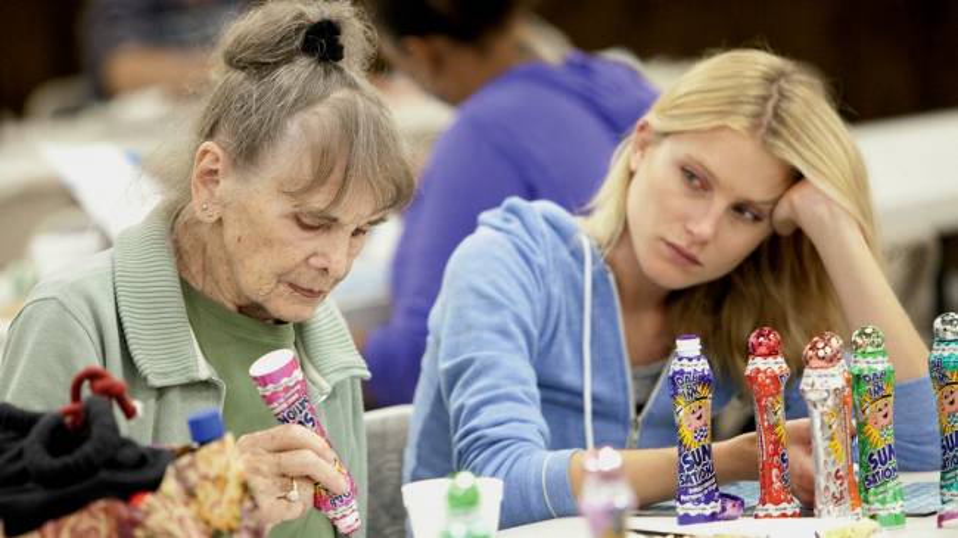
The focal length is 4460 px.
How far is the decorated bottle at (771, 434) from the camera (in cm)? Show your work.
Opposite edges: (765, 326), (778, 518)
Physical size: about 14.8 cm
Size in the image = sqrt((778 - 765)^2 + (518 - 326)^2) = 192 px
Distance from the camera = focal length * physical size / size in the image = 4460 * 14.8 / 192 = 343.8 cm
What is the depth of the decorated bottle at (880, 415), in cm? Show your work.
Opposite edges: (869, 326), (883, 527)
Physical size: about 15.5 cm
Size in the image = sqrt((883 - 869)^2 + (527 - 326)^2) = 201 px
Distance from the camera = focal length * physical size / size in the image = 4460 * 15.5 / 201 = 343.9 cm
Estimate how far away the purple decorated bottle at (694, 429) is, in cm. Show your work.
Opposite edges: (687, 335), (699, 523)
Physical size: about 14.5 cm
Size in the image = sqrt((699 - 687)^2 + (523 - 335)^2) = 188 px
Distance from the camera = focal length * physical size / size in the image = 4460 * 14.5 / 188 = 344.0 cm
